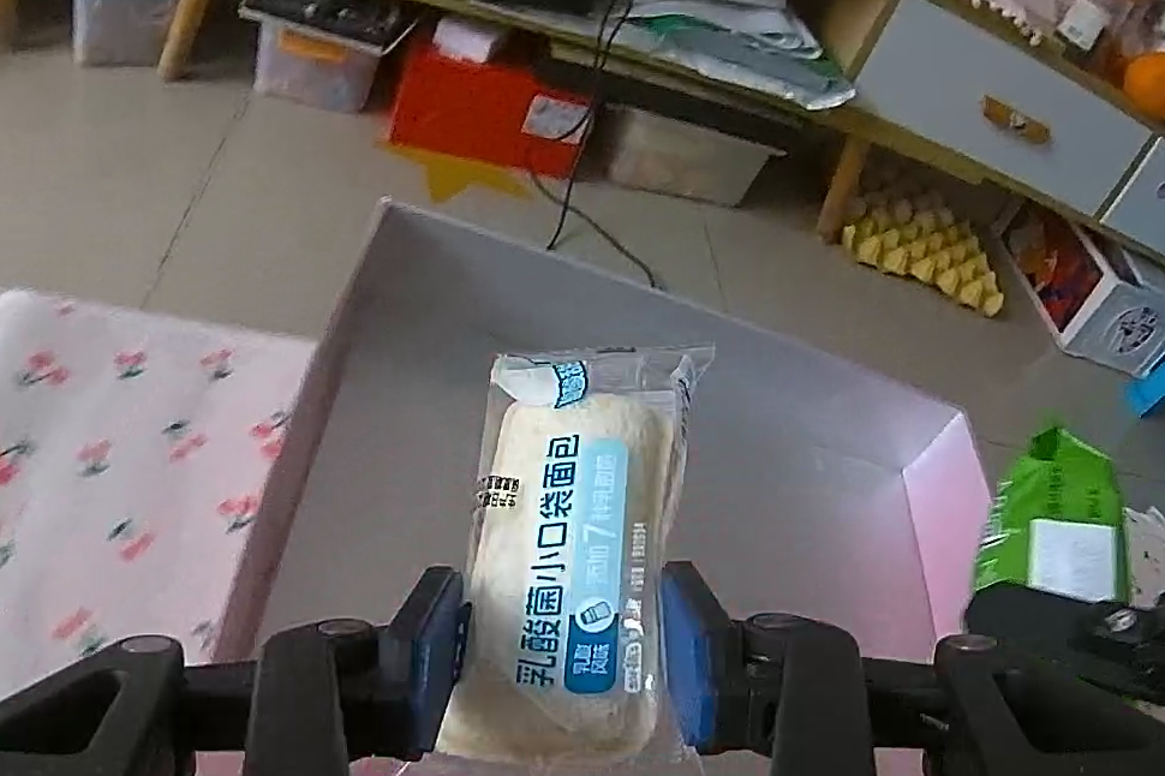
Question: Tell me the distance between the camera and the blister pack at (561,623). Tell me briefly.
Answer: No blister pack in view, so I can't say.

Question: Give a pixel on a pink box, and its distance along the optical axis in cm.
Answer: (950,512), 32.8 cm

Question: Please tell me the depth of the white bread packet as seen from the camera. Answer in a sentence.
Answer: Looking through the camera, the white bread packet is about 13.9 cm away.

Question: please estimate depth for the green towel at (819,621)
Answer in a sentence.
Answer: This image doesn't seem to have a green towel in it.

Question: Where in the image can you see a red box?
Answer: (488,109)

